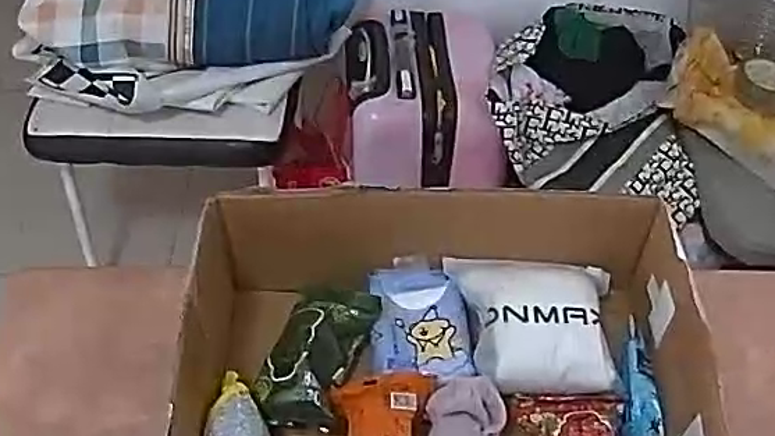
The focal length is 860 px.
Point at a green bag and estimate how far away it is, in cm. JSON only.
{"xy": [313, 339], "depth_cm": 61.1}
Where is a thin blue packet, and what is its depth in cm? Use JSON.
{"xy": [642, 414], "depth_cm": 59.8}
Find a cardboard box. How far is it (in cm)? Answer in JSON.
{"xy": [445, 368], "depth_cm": 61.9}
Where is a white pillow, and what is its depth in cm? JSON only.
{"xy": [543, 319], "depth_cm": 60.6}
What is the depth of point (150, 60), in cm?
124.2
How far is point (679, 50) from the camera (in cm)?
128.7
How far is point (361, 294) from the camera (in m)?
0.646
